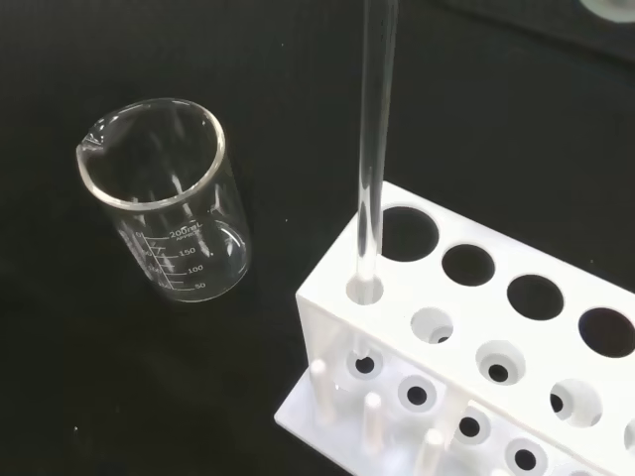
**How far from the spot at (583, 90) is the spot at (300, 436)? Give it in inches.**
12.1 in

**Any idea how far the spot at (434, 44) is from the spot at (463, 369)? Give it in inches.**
12.2 in

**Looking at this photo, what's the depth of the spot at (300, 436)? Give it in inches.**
11.9 in

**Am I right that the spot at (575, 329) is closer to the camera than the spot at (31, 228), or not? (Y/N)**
Y

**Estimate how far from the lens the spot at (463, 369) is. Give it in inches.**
9.0 in

